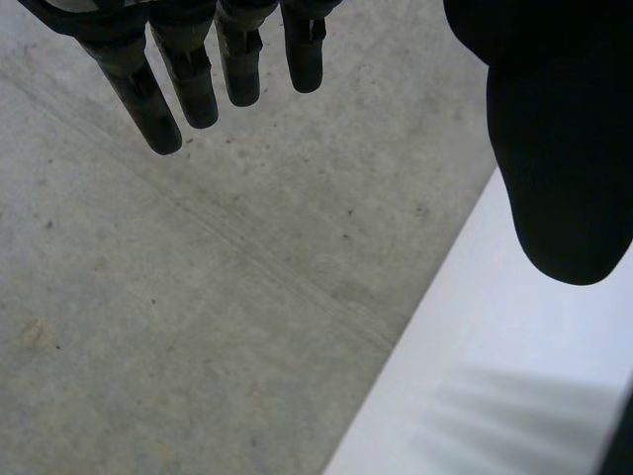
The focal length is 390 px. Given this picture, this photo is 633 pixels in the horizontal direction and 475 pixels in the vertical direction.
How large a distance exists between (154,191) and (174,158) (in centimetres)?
5.7

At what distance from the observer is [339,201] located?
1.989 feet

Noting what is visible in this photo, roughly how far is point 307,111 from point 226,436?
49.2 centimetres

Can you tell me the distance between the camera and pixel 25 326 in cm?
48.0

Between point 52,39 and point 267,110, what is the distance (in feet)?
1.074

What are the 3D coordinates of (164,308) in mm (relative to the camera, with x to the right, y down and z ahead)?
(-205, 90, 519)

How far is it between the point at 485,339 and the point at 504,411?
9.1 centimetres

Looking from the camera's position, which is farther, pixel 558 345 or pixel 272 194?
pixel 272 194

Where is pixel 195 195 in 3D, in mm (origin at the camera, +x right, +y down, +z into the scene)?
(-177, -66, 561)

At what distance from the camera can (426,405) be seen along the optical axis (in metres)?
0.393

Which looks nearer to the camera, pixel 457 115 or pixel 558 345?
pixel 558 345

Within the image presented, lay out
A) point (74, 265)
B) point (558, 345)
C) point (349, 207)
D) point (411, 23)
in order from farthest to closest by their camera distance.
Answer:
point (411, 23) > point (349, 207) > point (74, 265) > point (558, 345)

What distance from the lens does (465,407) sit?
1.103ft

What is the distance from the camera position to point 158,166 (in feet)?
1.835

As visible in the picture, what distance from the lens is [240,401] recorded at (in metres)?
0.514

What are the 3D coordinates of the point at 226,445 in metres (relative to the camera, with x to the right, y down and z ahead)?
(-0.118, 0.265, 0.499)

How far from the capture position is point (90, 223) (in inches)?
20.58

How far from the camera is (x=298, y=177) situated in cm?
60.1

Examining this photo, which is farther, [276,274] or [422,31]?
[422,31]

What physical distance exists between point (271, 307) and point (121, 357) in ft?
0.665

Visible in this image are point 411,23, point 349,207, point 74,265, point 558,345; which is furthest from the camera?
point 411,23

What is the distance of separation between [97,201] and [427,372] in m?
0.482

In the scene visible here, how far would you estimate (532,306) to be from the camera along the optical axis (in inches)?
13.46
